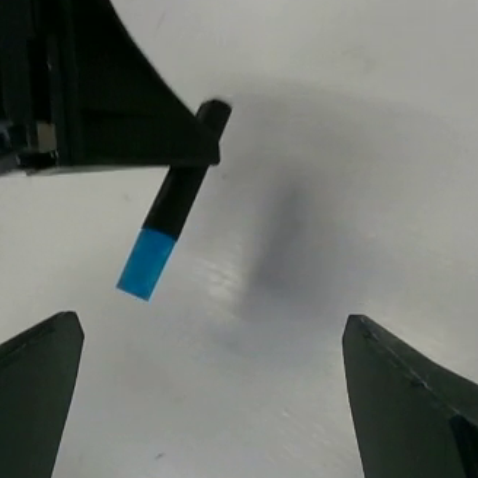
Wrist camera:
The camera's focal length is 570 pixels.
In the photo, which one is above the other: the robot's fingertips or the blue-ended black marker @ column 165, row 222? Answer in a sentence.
The blue-ended black marker @ column 165, row 222 appears above the robot's fingertips in the photo.

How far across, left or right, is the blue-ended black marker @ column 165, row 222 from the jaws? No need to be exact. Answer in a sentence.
My estimate is 26 millimeters left.

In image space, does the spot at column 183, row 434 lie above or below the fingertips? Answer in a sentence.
The spot at column 183, row 434 appears below the fingertips in the picture.

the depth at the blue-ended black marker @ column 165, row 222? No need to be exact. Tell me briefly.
271 millimeters, roughly.

